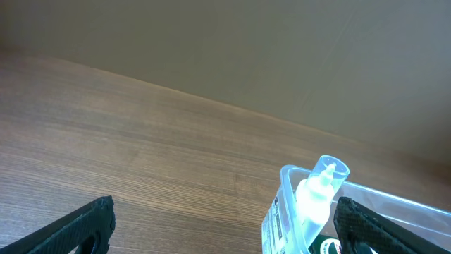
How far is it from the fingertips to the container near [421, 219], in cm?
36
